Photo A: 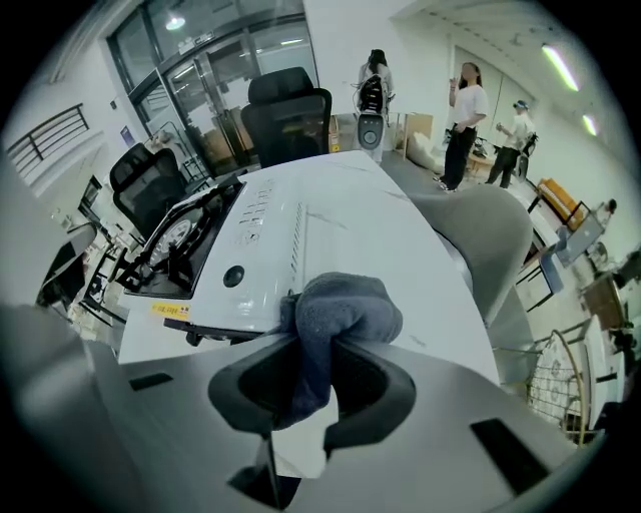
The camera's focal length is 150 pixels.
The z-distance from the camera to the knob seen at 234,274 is 12.7 cm.
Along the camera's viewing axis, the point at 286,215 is 16.7 cm out.
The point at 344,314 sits 9.7 cm from the camera.
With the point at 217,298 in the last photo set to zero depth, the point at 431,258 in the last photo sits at 7.7 cm.
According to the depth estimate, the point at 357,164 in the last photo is 38.4 cm from the camera.
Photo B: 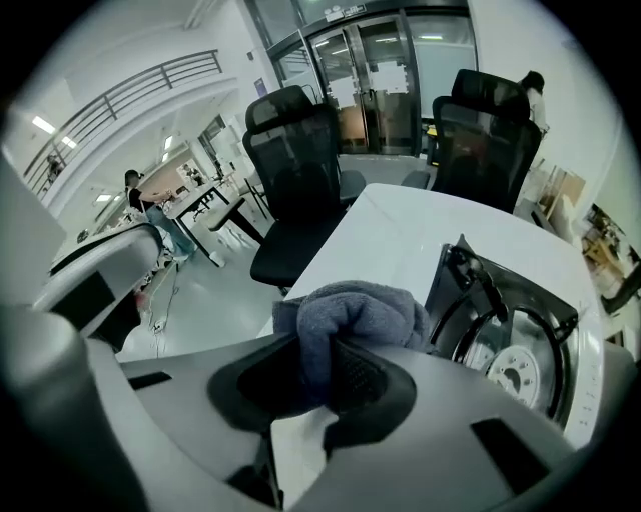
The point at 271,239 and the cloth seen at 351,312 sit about 80.8 cm from each other.
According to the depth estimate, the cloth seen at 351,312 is 9.5 cm from the camera.
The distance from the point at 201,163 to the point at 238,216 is 656.2 cm.
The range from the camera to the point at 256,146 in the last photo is 67.3 cm.
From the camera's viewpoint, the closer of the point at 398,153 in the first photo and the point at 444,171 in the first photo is the point at 444,171 in the first photo.
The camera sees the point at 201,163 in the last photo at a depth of 444.0 cm.
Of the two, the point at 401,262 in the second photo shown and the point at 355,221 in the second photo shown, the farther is the point at 355,221 in the second photo shown.
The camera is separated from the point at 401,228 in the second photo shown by 27.0 cm.
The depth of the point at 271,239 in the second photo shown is 83.9 cm.
